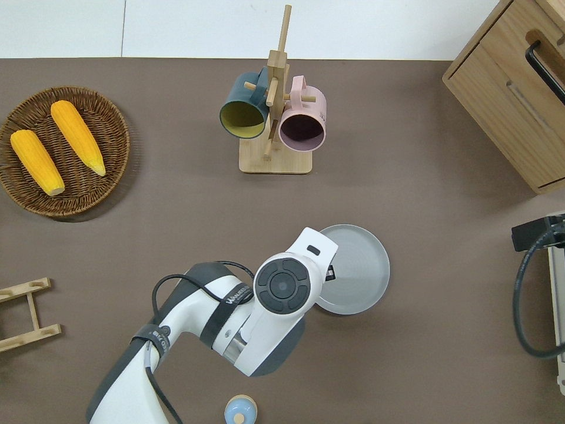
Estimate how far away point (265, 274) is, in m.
0.506
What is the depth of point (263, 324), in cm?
51.0
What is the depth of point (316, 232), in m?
0.664
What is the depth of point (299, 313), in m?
0.501
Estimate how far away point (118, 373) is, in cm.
43.8
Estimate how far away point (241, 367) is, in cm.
53.9
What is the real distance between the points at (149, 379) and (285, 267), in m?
0.195
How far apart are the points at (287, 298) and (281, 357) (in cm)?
9.2
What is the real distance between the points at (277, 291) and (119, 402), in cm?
20.2
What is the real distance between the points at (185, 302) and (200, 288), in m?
0.026
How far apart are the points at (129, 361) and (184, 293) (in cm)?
11.0
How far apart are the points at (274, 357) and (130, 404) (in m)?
0.183
